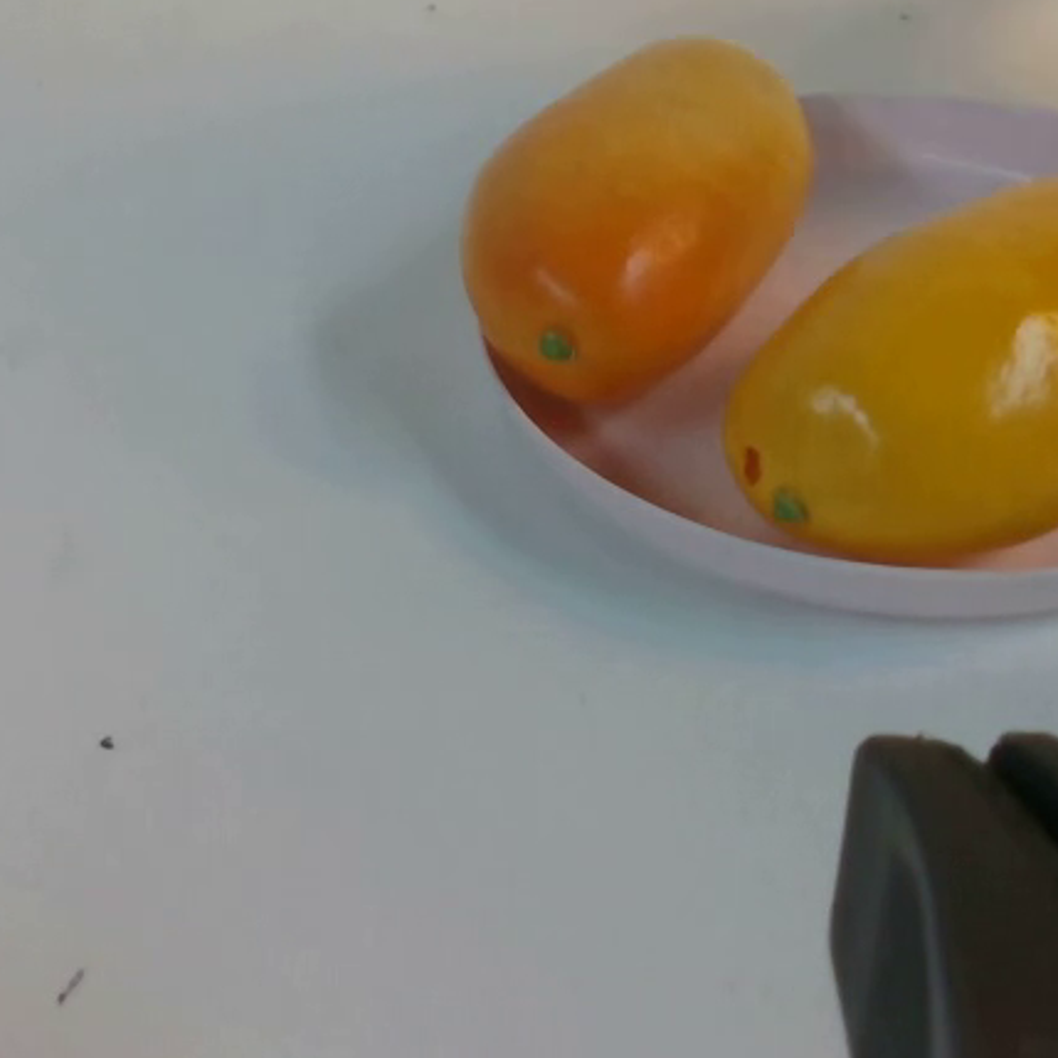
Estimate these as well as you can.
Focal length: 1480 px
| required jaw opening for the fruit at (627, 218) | 0.061 metres. |
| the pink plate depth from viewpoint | 0.396 metres. |
